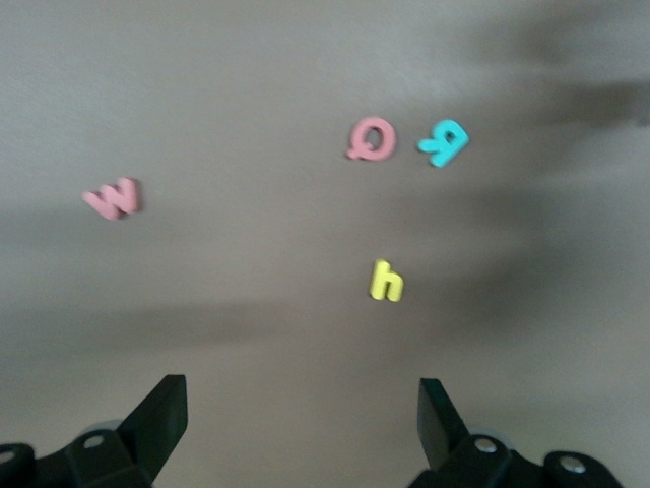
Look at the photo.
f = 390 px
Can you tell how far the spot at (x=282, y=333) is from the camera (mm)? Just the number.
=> 340
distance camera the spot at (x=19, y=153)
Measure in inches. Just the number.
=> 11.0
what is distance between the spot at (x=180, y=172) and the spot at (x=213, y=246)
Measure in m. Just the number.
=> 0.062
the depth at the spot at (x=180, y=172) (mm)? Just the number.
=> 297
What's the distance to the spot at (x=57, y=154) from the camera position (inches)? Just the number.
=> 11.1
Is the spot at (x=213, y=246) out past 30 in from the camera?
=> no
